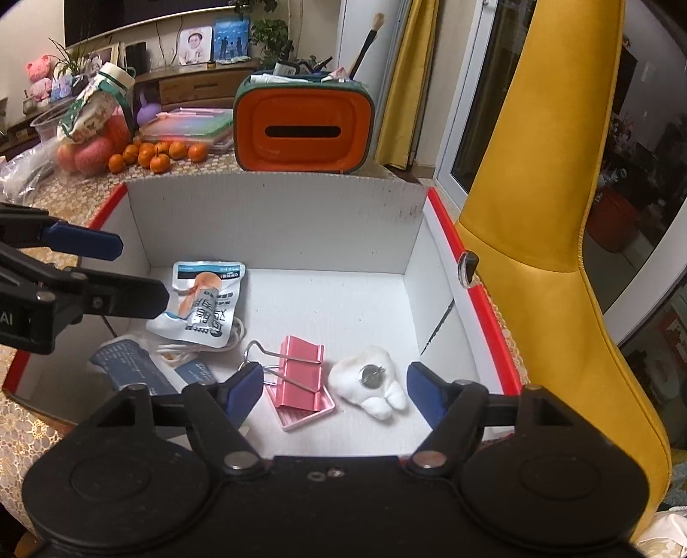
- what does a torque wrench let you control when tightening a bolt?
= How much torque is applied
- What's the distance to the silver snack packet at pixel (206, 309) from the camera position? (Unit: cm)
= 24.6
- Give the depth of the red-edged white box at pixel (279, 219) relative to the camera. (Unit: cm)
= 27.9
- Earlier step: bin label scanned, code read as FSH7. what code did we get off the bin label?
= The code was FSH7
- Next, the distance between the silver snack packet at pixel (206, 309) and the red-edged white box at pixel (279, 219). (Unit: cm)
= 10.2
- What's the distance between the yellow chair at pixel (554, 206) and the pink binder clip at pixel (300, 386)? (Unit: cm)
= 34.1
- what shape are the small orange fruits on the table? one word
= Round
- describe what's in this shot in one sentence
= A gripper is over an open white box with red edges holding a few small items, with a yellow chair, some fruit and an orange-fronted container around it.
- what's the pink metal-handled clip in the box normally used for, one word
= Clamping
